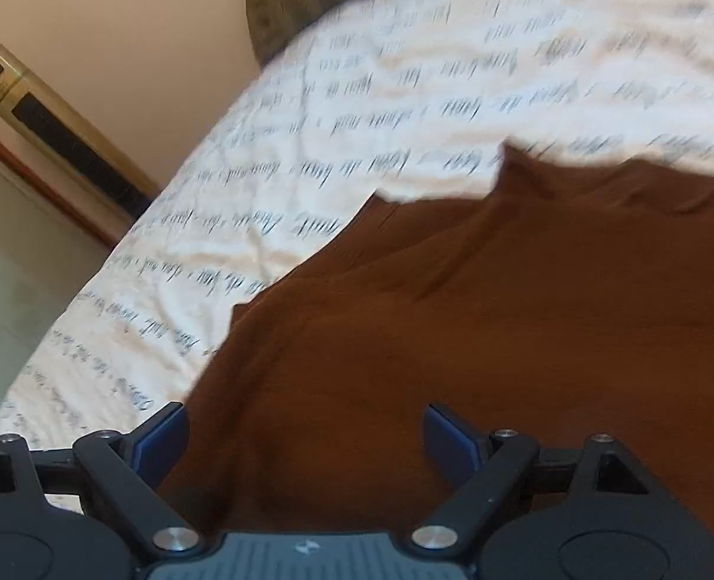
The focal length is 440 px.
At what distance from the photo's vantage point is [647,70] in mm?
246

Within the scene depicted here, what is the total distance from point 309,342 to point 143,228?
0.385 metres

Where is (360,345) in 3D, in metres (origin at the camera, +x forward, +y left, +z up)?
(0.246, -0.002, -0.031)

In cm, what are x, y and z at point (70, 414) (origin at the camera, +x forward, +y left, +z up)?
(37.5, 29.7, -13.0)

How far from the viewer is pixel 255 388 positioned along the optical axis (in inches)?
10.19

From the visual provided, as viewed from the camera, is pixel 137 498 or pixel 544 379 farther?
pixel 544 379

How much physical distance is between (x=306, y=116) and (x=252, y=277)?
207 millimetres

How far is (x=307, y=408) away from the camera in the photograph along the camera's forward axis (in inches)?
9.31

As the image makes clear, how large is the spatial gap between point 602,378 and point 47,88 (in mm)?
1127

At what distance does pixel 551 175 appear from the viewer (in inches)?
9.33

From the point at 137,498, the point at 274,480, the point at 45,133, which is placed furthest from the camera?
the point at 45,133

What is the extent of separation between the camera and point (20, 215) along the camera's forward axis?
3.132 ft

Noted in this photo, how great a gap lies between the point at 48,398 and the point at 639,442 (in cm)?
55.8

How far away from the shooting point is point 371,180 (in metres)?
0.341

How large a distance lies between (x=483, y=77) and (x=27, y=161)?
1254 mm

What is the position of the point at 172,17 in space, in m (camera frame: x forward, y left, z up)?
(0.846, 0.422, 0.668)

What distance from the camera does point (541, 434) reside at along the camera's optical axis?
16.6cm

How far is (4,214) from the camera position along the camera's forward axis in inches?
35.42

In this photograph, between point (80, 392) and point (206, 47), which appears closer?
point (80, 392)

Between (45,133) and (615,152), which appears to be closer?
(615,152)

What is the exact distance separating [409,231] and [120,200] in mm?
908

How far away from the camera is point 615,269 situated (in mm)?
181

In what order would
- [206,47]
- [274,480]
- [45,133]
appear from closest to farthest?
[274,480], [45,133], [206,47]
